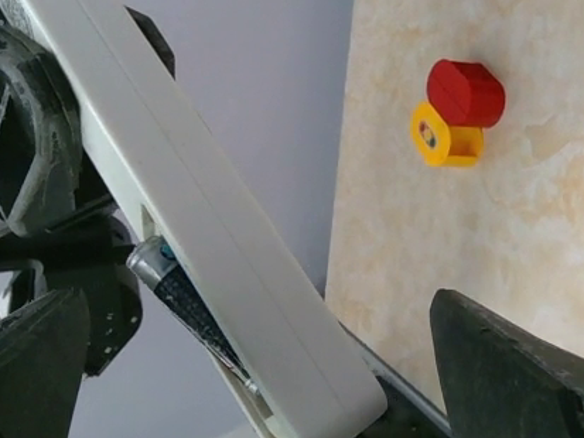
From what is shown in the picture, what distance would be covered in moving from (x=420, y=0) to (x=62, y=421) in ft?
1.744

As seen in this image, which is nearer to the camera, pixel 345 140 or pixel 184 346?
pixel 345 140

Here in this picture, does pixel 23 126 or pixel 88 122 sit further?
pixel 23 126

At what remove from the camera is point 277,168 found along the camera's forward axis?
0.766 meters

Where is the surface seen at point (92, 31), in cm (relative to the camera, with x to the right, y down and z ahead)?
(-4.3, -4.1, 13.0)

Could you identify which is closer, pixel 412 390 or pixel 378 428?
pixel 378 428

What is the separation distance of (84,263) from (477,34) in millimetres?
357

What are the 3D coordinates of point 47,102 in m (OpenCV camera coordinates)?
(-0.053, -0.025, 0.131)

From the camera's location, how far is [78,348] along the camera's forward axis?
138mm

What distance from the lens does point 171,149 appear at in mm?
123

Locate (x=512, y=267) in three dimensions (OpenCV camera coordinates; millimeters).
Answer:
(161, 36, 453)

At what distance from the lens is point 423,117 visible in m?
0.507

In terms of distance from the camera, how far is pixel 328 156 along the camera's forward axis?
0.787 m

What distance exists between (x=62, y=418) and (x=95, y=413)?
687 mm

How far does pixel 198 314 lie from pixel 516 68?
0.397 meters

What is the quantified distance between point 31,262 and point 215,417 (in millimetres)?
569

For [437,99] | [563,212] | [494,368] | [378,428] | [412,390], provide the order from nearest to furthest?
[494,368] < [563,212] < [437,99] < [378,428] < [412,390]

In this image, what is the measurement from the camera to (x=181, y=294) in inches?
4.86

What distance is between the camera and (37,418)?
0.374 ft

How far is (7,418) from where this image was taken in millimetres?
101

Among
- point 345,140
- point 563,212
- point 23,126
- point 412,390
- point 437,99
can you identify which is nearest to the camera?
point 23,126

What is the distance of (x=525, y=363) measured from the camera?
0.319 ft

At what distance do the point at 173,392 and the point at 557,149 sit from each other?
567 millimetres
